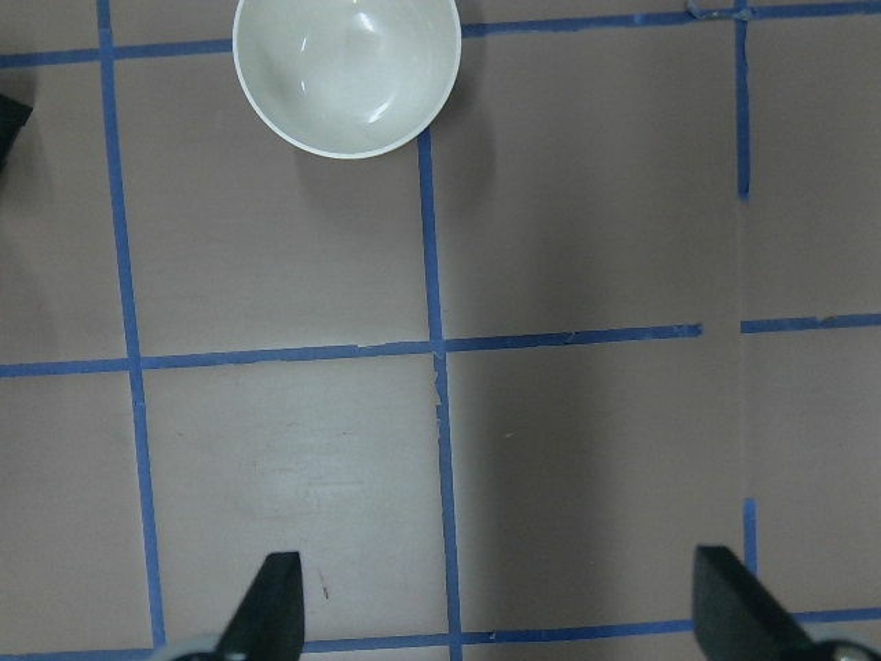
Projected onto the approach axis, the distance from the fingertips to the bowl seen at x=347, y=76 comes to 342 mm.
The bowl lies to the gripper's left.
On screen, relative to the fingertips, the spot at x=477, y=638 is lower.
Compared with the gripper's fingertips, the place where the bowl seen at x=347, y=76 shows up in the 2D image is higher.
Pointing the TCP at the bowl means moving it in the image up.
